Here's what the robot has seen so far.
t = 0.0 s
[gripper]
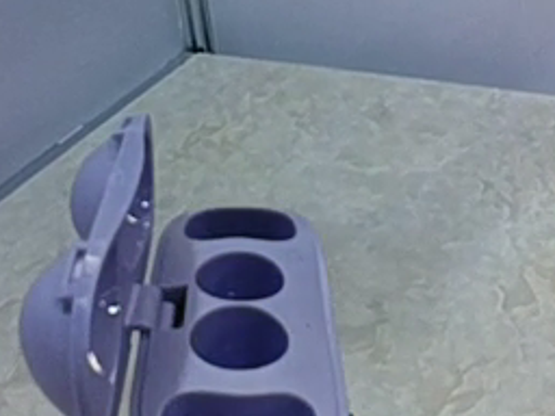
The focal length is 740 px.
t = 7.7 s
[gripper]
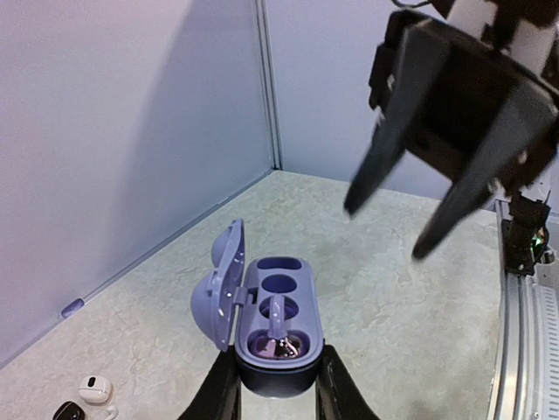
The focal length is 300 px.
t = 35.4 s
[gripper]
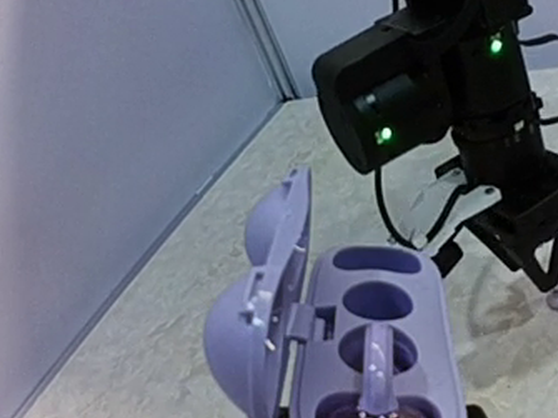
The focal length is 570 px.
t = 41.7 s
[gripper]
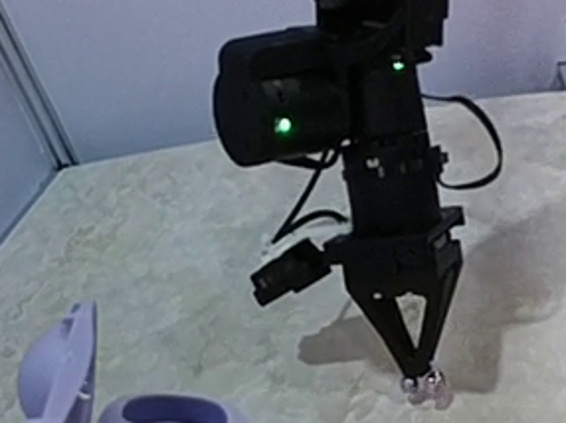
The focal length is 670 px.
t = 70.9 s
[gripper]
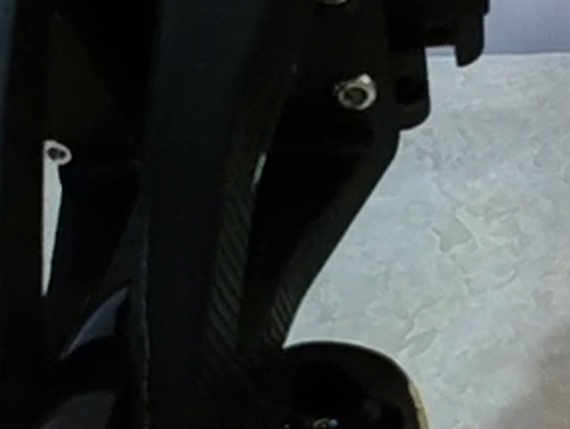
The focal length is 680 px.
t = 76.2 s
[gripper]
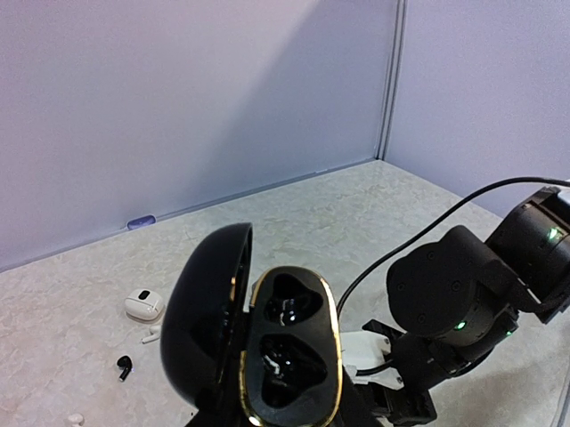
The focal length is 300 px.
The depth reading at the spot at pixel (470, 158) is 30 inches.
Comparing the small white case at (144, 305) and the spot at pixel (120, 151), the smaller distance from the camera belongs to the small white case at (144, 305).
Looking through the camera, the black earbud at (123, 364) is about 11 inches away.
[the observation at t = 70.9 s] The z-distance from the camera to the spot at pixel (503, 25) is 31 inches.
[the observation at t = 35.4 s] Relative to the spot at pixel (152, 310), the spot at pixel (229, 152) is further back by 11 inches.
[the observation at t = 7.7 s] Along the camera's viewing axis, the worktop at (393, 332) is 16 inches out.
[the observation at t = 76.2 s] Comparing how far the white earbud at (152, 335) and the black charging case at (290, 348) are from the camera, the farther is the white earbud.
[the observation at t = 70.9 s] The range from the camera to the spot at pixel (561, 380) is 15 inches.
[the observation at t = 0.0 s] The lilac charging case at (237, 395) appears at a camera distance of 4 inches.
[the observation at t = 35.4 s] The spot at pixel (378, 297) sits 4 inches from the camera.
